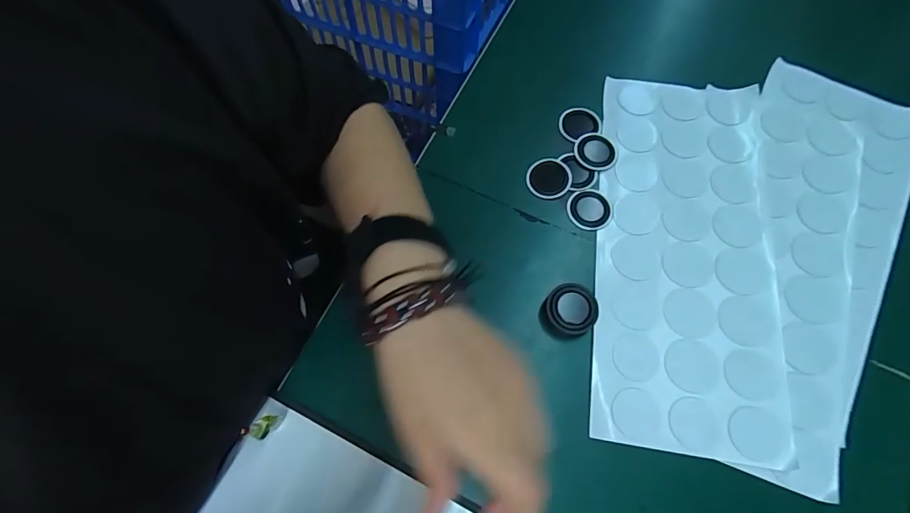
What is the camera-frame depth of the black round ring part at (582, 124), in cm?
39.6
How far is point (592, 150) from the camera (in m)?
0.38
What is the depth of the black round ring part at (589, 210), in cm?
36.3
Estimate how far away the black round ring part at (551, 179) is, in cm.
37.3
